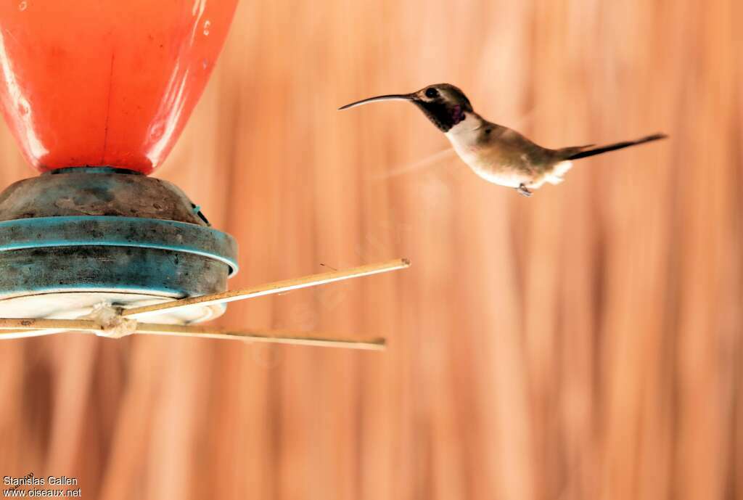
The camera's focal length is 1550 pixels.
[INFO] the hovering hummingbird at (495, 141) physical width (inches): 1
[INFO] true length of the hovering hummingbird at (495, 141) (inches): 5
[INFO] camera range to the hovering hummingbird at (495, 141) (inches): 26
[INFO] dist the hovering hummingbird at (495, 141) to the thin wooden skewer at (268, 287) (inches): 7
